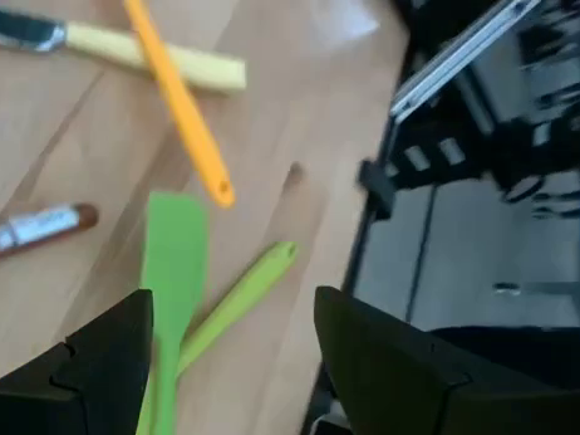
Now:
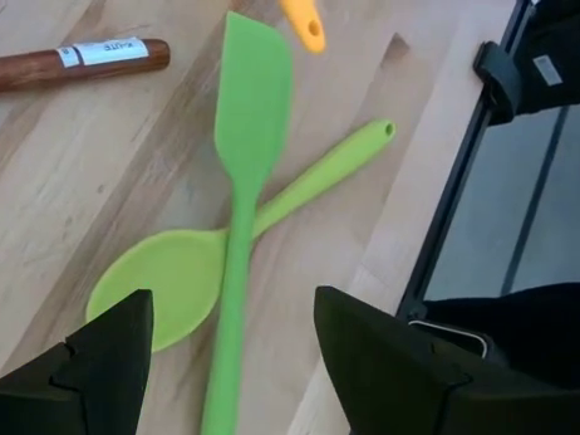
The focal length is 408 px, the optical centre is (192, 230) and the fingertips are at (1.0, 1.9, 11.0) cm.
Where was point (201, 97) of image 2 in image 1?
[127, 247]
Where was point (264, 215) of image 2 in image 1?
[187, 351]
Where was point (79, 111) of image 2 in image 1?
[13, 280]
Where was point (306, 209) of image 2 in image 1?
[225, 335]
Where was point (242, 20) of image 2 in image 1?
[164, 198]
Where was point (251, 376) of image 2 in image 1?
out of view
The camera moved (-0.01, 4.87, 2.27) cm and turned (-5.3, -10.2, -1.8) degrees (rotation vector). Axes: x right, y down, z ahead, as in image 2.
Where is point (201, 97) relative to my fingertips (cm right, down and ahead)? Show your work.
In image 1: (127, 247)
Lens distortion: small
With the camera's turn undone = (127, 247) rotated by (5.3, 10.2, 1.8) degrees = (200, 208)
Parallax in y = 208 - 97 = 111 px
Pixels from centre = 208 - 230 = -22 px
Depth = (focal length · move down - pixels from centre · move ahead) / parallax = (408 · 4.87 - (-22) · 2.27) / 111 = (1986.96 - (-49.94)) / 111 = 2036.9 / 111 = 18.4 cm
Right of the camera = (x - centre x) · depth / focal length = (201 - 192) · 18.4 / 408 = 0.4 cm
Down from the camera = (y - centre y) · depth / focal length = (97 - 230) · 18.4 / 408 = -6.0 cm
Offset = (right, down, depth) - fingertips = (0.4, -6.0, 18.4) - (1.0, 1.9, 11.0) = (-0.6, -7.9, 7.4) cm
Is that point where the fingertips would close? no
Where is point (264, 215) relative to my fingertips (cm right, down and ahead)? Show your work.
In image 1: (187, 351)
Lens distortion: small
With the camera's turn undone = (187, 351) rotated by (5.3, 10.2, 1.8) degrees = (256, 313)
Parallax in y = 313 - 215 = 98 px
Pixels from centre = 313 - 230 = 83 px
Depth = (focal length · move down - pixels from centre · move ahead) / parallax = (408 · 4.87 - 83 · 2.27) / 98 = (1986.96 - 188.41) / 98 = 1798.55 / 98 = 18.4 cm
Right of the camera = (x - centre x) · depth / focal length = (264 - 192) · 18.4 / 408 = 3.2 cm
Down from the camera = (y - centre y) · depth / focal length = (215 - 230) · 18.4 / 408 = -0.7 cm
Offset = (right, down, depth) - fingertips = (3.2, -0.7, 18.4) - (1.0, 1.9, 11.0) = (2.2, -2.6, 7.4) cm
Is that point where the fingertips would close? no
